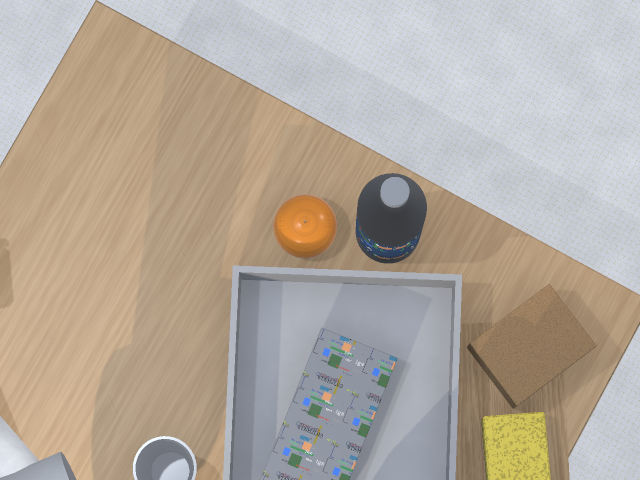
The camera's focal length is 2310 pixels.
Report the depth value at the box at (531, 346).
Around 2.62 metres
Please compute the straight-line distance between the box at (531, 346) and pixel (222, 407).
Around 0.36 metres
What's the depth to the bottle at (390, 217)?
Around 2.46 metres
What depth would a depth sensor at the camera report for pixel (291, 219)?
Around 2.63 metres
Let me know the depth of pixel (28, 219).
Around 2.70 metres
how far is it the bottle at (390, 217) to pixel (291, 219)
Around 0.20 metres
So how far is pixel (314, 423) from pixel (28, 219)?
Around 0.41 metres
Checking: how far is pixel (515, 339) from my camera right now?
Around 2.62 metres
